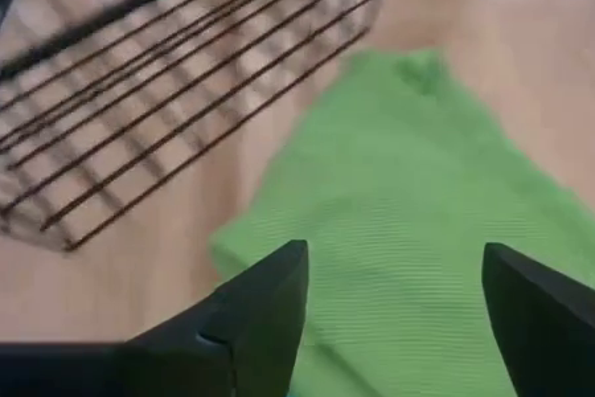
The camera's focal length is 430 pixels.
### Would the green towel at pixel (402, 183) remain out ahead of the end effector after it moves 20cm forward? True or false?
false

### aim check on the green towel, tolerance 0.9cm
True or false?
false

